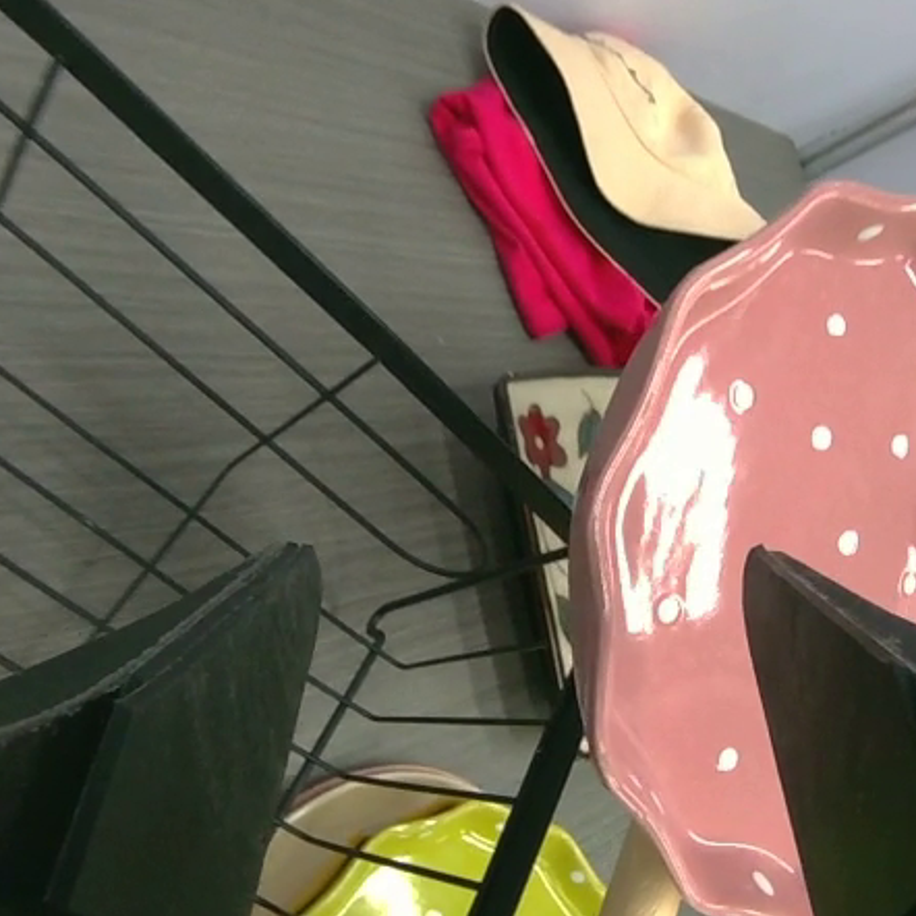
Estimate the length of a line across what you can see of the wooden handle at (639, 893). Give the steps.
Actual size ~ 1.9 cm
Opposite edges: (609, 883), (678, 906)
Size in the image = sqrt((678 - 609)**2 + (906 - 883)**2) = 73 px
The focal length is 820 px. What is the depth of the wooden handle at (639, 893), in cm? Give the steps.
Depth = focal length * actual size / size in the image = 820 * 1.9 / 73 = 21.3 cm
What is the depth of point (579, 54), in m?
0.571
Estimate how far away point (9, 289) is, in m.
0.326
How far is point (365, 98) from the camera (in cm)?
48.5
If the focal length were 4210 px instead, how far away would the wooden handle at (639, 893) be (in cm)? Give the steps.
Depth = focal length * actual size / size in the image = 4210 * 1.9 / 73 = 109.6 cm
